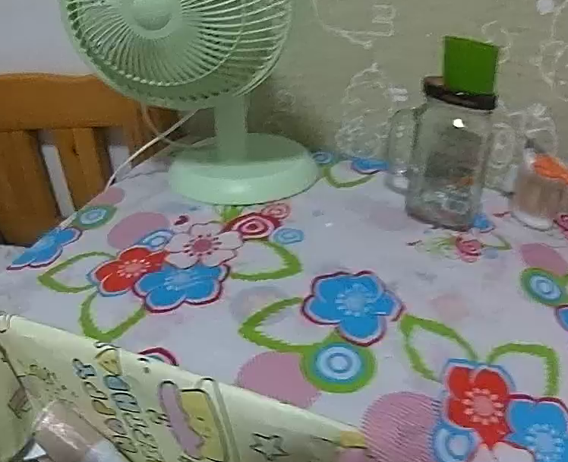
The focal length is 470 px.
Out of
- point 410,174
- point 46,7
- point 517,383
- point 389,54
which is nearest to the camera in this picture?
point 517,383

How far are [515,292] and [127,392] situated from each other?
33.3cm

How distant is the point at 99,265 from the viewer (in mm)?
397

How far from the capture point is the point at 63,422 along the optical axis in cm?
19.2

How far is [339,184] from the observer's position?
52.9 centimetres

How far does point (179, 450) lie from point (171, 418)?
2.0 cm

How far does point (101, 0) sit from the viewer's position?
35.4cm

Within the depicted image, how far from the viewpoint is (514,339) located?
323 millimetres

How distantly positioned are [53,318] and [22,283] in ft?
0.240

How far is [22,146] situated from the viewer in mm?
760

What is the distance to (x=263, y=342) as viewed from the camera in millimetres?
315

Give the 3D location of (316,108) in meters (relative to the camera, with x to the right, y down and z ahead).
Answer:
(0.044, -0.161, 0.596)

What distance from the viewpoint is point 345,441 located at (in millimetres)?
142

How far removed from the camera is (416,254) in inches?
16.24

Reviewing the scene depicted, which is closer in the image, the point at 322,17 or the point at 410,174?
the point at 410,174

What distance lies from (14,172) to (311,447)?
0.864 m

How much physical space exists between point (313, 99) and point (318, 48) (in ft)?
0.231

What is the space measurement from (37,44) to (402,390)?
2.437 feet

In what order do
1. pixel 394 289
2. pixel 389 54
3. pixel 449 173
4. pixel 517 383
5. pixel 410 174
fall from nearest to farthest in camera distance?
pixel 517 383 → pixel 394 289 → pixel 449 173 → pixel 410 174 → pixel 389 54

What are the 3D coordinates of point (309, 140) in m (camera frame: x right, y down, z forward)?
(0.035, -0.123, 0.621)

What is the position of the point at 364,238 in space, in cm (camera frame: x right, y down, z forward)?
(7.4, 0.6, 43.2)

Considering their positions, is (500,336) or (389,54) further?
(389,54)

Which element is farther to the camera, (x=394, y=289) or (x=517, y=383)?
(x=394, y=289)
